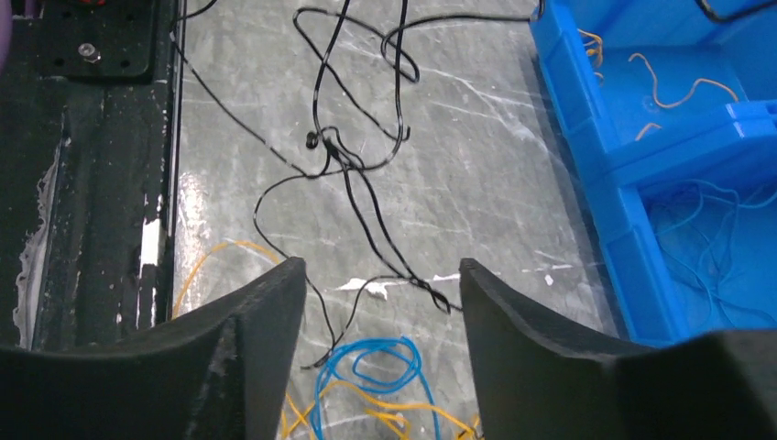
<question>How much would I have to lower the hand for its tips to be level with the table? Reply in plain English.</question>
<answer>The drop is 12.0 cm.</answer>
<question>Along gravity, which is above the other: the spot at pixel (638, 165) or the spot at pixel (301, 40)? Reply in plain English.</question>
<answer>The spot at pixel (638, 165) is higher.</answer>
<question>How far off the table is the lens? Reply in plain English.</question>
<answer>It's 26.7 cm up.</answer>
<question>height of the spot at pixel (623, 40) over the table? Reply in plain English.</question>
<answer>It's 1.7 cm up.</answer>
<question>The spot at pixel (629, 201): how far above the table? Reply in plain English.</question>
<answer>It's 5.7 cm up.</answer>
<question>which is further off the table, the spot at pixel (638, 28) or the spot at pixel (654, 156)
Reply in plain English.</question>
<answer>It's the spot at pixel (654, 156).</answer>
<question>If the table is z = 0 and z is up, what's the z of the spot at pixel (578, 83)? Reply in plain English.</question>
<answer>Its height is 5.2 cm.</answer>
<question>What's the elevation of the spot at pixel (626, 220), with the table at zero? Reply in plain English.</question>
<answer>Its height is 5.4 cm.</answer>
